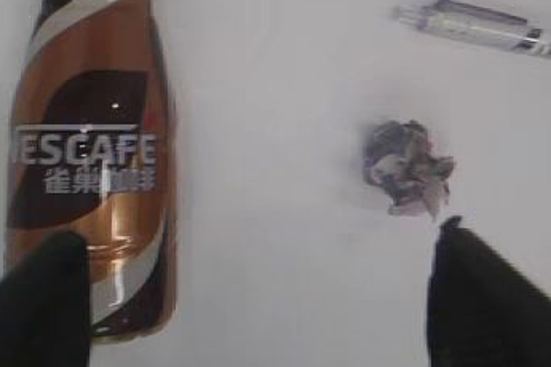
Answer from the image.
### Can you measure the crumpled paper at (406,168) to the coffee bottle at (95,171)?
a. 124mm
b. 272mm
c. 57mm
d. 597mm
a.

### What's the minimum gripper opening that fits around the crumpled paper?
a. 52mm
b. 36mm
b.

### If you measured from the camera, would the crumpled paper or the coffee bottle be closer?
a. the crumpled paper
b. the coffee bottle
b.

